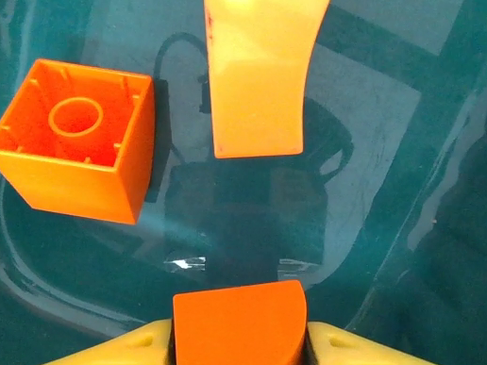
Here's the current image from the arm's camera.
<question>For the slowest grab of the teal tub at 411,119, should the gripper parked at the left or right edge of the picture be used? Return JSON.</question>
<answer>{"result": "left"}</answer>
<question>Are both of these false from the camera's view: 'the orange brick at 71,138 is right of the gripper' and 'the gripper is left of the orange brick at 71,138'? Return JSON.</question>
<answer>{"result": "yes"}</answer>
